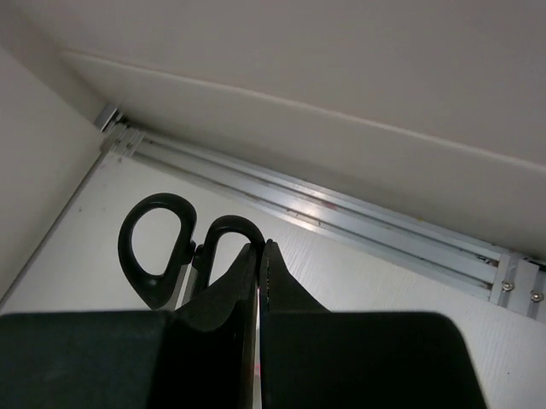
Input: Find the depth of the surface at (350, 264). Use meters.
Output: 0.421 m
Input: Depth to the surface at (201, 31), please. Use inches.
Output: 12.3 in
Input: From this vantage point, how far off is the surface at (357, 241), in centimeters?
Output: 45.1 cm
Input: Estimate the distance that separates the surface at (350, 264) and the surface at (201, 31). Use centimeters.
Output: 30.6 cm
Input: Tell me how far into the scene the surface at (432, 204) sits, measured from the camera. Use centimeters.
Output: 40.6 cm
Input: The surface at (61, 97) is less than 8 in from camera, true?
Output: no
